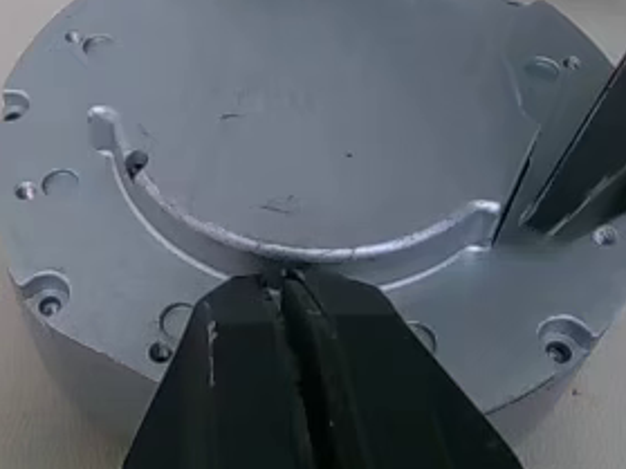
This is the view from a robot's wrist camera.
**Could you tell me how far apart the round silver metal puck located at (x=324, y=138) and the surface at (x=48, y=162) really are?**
1.4 inches

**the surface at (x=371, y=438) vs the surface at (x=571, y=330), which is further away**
the surface at (x=571, y=330)

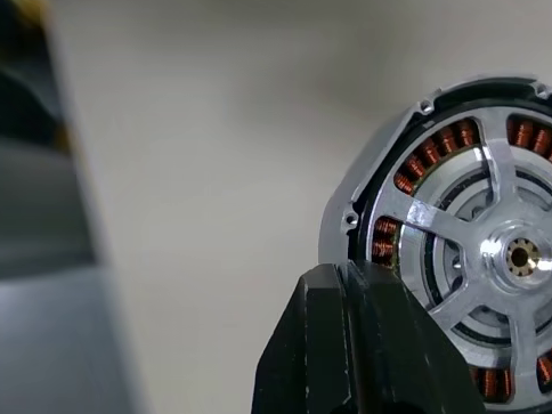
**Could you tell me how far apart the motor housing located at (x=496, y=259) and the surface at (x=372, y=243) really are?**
1.2 inches

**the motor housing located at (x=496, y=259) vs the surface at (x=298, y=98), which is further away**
the surface at (x=298, y=98)

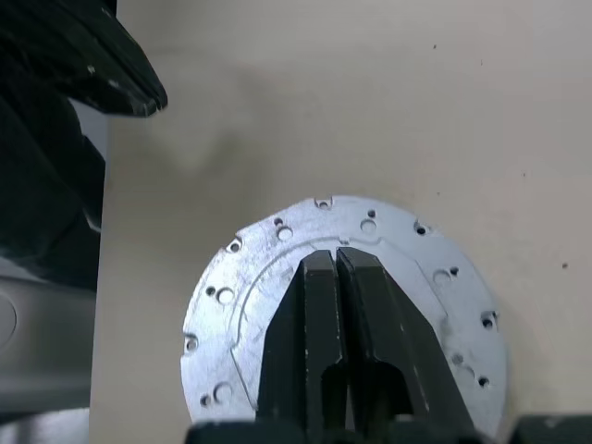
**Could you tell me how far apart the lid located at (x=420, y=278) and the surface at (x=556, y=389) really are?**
2.6 inches

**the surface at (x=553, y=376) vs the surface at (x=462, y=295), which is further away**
the surface at (x=553, y=376)

